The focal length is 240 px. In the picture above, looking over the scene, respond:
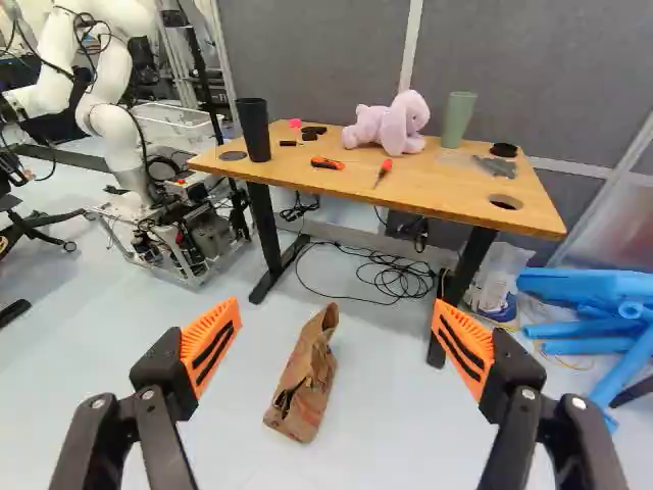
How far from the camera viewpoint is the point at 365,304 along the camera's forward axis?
48.53 inches

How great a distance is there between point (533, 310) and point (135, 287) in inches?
81.44

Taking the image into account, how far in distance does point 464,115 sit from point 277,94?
849 mm

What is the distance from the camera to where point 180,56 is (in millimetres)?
3005

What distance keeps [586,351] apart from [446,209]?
1050 millimetres

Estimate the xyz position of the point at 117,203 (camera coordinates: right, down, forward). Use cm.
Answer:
(-91.9, -21.3, 100.9)

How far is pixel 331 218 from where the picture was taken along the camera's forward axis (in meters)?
1.51

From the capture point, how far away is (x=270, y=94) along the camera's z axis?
115.5 centimetres

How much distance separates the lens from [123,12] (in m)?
0.77

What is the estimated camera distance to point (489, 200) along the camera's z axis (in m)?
0.61

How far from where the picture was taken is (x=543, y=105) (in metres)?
0.86

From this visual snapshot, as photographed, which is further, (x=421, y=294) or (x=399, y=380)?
(x=421, y=294)

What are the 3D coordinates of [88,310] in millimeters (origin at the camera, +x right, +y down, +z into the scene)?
(-1230, 281, 1179)

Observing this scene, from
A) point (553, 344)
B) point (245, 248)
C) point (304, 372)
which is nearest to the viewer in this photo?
point (304, 372)

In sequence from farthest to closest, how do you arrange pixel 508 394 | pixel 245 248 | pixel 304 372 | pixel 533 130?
pixel 245 248 → pixel 533 130 → pixel 304 372 → pixel 508 394

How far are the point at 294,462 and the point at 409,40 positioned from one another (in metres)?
1.50

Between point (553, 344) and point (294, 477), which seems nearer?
point (294, 477)

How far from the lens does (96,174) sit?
97.62 inches

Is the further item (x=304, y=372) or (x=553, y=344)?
(x=553, y=344)

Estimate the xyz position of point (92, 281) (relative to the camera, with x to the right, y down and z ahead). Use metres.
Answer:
(-1.364, 0.151, 1.333)

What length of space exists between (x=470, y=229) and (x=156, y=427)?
1.36 m

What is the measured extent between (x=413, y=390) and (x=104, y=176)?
334.9 centimetres

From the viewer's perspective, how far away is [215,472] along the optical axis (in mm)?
737
